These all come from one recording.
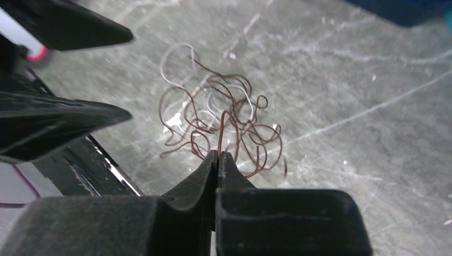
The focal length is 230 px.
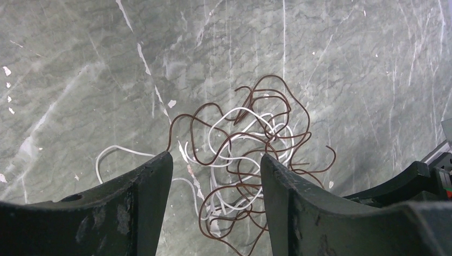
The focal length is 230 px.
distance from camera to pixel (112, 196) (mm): 77
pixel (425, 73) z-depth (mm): 426
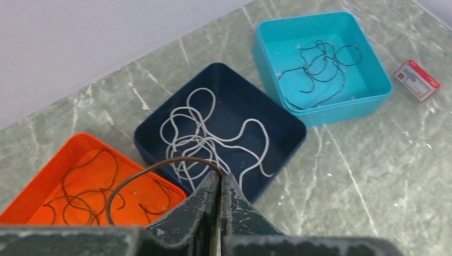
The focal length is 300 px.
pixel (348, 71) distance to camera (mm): 537
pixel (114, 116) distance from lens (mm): 474
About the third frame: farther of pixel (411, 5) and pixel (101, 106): pixel (411, 5)
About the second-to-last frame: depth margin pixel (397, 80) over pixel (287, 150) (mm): 97
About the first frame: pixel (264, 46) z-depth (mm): 305
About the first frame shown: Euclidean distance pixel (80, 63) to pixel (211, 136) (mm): 261
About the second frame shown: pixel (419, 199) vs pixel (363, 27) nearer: pixel (419, 199)
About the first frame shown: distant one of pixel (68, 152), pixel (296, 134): pixel (68, 152)
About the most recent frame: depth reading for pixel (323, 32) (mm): 564
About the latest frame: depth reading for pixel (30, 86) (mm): 437
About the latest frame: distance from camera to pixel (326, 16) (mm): 531
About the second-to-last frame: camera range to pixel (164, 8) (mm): 228
